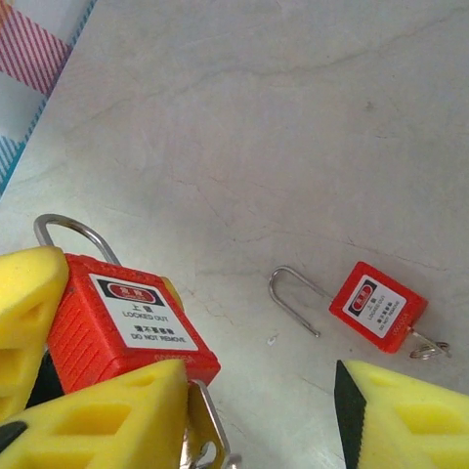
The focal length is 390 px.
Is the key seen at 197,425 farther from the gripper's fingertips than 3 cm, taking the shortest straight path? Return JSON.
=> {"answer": false}
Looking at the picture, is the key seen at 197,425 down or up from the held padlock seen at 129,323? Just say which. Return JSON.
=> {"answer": "down"}
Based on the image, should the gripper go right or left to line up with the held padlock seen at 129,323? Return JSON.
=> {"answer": "left"}
